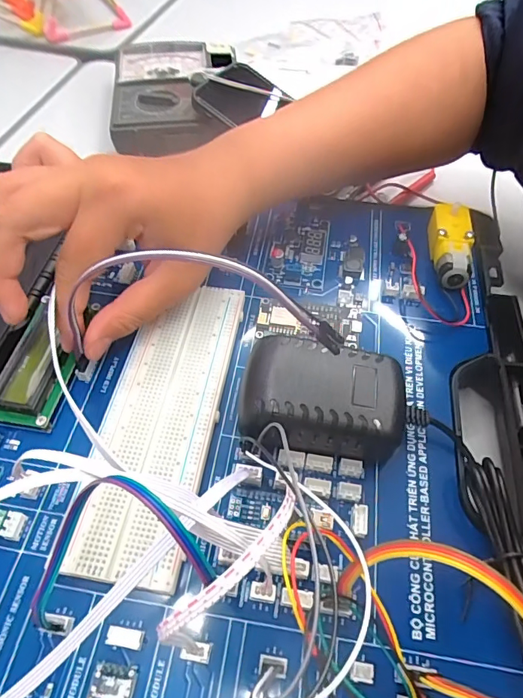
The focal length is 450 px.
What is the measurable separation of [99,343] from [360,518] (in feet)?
0.50

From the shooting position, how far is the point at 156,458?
215 mm

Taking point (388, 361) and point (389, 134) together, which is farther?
point (389, 134)

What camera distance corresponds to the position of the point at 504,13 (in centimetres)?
26.1

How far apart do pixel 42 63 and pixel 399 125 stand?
0.49 m

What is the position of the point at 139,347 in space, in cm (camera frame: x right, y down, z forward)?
(-6.7, -0.1, 25.0)

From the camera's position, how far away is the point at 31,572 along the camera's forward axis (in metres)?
0.20

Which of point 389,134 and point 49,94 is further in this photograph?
point 49,94

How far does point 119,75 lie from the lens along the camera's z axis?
44.1cm

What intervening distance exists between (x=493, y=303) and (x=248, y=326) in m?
0.15

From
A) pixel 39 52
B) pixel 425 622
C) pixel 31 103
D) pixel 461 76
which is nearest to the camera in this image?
pixel 425 622

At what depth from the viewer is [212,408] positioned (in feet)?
0.76

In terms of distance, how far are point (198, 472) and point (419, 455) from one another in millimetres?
112

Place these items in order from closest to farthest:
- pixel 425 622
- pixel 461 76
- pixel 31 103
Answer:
pixel 425 622 < pixel 461 76 < pixel 31 103

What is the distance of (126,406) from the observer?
0.23 meters

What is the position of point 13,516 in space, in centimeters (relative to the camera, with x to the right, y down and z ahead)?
(-11.1, 7.5, 20.3)

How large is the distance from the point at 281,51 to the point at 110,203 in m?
0.45

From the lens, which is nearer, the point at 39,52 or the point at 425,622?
the point at 425,622

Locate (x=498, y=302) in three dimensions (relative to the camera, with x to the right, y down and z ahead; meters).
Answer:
(0.149, -0.029, 0.283)

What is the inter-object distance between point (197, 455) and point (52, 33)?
0.56 meters

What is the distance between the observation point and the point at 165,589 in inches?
7.25

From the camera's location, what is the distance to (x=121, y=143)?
0.41 m

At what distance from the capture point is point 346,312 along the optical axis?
0.26m
